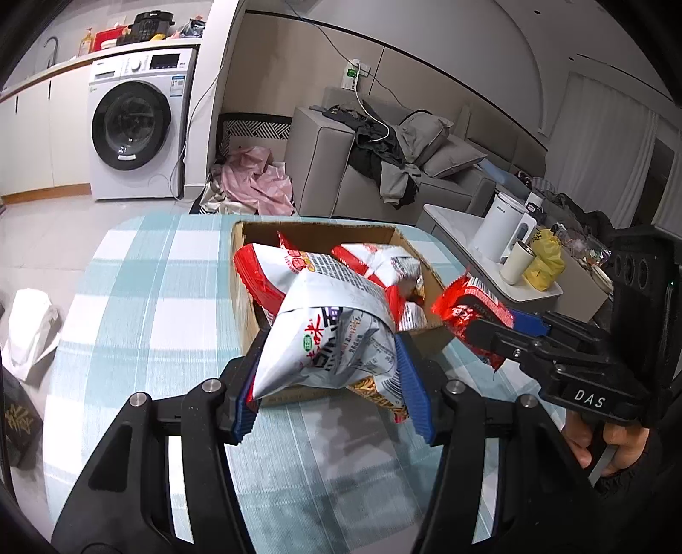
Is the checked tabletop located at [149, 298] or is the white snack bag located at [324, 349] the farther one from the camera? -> The checked tabletop is farther.
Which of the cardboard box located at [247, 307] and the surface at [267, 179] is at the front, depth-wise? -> Going with the cardboard box located at [247, 307].
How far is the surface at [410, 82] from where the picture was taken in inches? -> 63.3 inches or so.
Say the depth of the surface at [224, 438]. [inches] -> The surface at [224, 438] sits about 2.5 inches away.
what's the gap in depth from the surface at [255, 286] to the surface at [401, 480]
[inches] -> 2.4 inches, approximately.
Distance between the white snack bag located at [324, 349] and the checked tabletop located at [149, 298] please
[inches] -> It comes to 11.0 inches.
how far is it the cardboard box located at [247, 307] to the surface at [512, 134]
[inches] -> They're about 120.2 inches apart.
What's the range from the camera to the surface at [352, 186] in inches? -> Roughly 51.7 inches.
